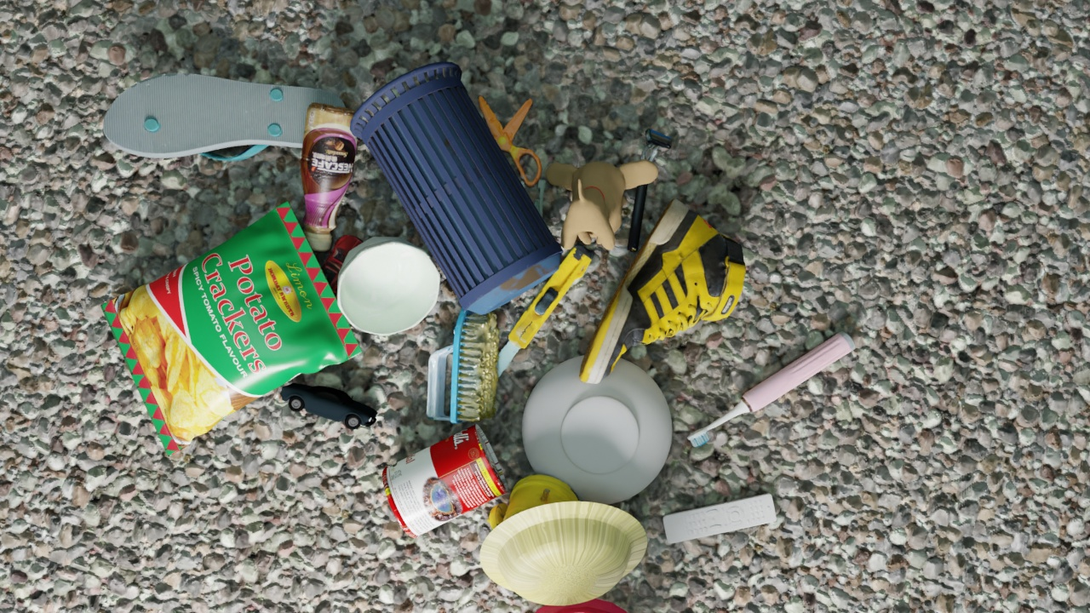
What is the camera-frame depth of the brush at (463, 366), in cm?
90.6
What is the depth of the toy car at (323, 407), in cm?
90.8
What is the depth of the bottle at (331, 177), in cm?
90.2
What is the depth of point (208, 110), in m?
0.898
